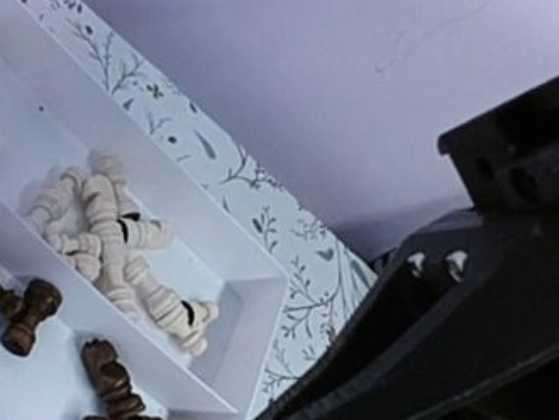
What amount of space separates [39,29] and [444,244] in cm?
25.2

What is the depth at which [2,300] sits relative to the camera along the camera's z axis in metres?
0.212

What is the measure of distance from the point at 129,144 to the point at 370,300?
0.681ft

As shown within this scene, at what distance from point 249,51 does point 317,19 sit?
0.061 metres

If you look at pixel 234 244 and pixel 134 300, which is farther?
pixel 234 244

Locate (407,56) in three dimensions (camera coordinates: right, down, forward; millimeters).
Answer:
(103, -123, 446)

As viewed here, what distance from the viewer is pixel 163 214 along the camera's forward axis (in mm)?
323

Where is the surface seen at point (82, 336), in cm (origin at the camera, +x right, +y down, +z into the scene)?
(-8.8, 5.6, 24.3)

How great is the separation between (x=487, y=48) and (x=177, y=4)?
250 millimetres

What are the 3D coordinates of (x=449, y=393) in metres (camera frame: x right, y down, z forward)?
(0.030, 0.032, 0.095)

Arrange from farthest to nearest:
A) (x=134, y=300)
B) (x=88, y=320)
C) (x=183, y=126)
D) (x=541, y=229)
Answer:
1. (x=183, y=126)
2. (x=134, y=300)
3. (x=88, y=320)
4. (x=541, y=229)

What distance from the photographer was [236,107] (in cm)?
48.2

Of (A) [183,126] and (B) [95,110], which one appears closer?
(B) [95,110]

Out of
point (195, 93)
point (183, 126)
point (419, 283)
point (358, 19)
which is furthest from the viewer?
point (195, 93)

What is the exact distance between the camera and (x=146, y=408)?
0.245 metres

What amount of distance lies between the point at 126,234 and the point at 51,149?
0.207ft

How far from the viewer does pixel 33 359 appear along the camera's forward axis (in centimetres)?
22.1

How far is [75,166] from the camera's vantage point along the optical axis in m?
0.299

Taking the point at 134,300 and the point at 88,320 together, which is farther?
the point at 134,300

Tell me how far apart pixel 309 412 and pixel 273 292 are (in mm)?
227

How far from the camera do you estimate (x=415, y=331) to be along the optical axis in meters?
0.101

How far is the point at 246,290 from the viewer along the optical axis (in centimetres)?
34.0

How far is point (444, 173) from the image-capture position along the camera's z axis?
1.661 ft
